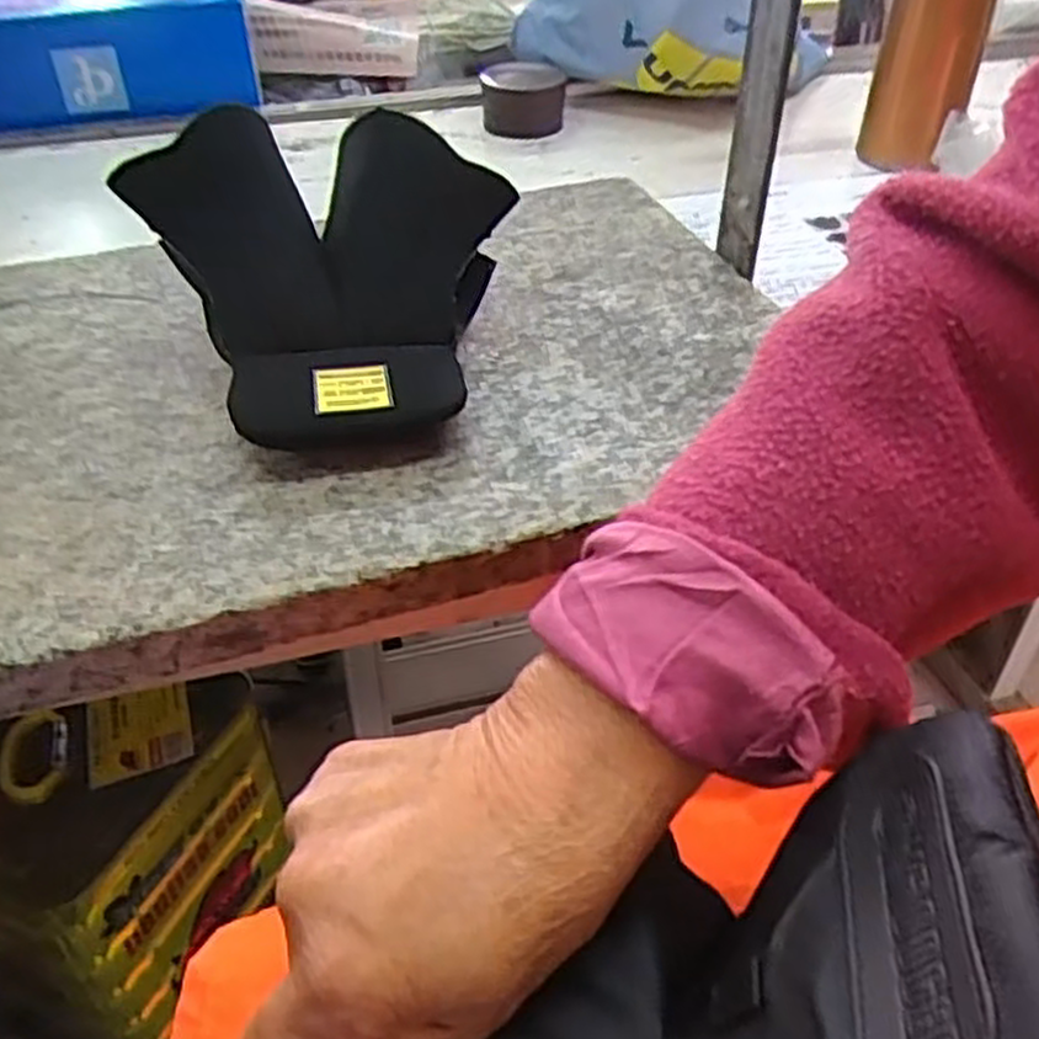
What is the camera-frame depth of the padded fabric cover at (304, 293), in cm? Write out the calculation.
Edge pixels: (113, 193), (519, 196)
Physical span parallel to the image plane ≈ 18.0 cm
Span in the image = √((519 - 113)² + (196 - 193)²) = 406 px
Focal length ≈ 960 px
Distance = focal length × physical span / span in the image = 960 × 18.0 / 406 = 42.6 cm
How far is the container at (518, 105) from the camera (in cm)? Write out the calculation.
Edge pixels: (481, 98), (565, 98)
Physical span parallel to the image plane ≈ 6.7 cm
Span in the image = 565 - 481 = 84 px
Distance = focal length × physical span / span in the image = 960 × 6.7 / 84 = 76.6 cm
